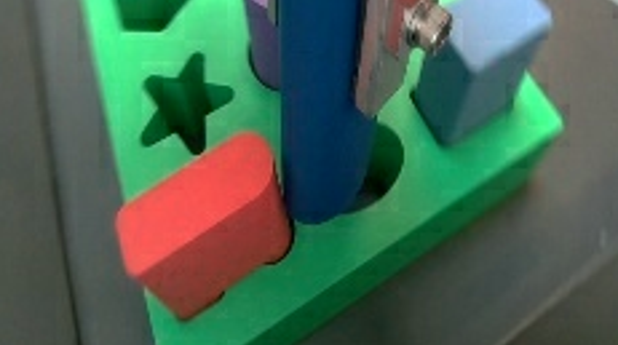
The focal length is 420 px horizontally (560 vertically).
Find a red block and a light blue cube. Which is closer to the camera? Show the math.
Red block: at (220, 217), depth ≈ 16.1 cm
Light blue cube: at (498, 28), depth ≈ 19.5 cm
Depths: 16.1 < 19.5
Closer to the camera: red block
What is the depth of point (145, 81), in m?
0.256
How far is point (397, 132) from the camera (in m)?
0.234
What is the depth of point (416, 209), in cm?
21.5
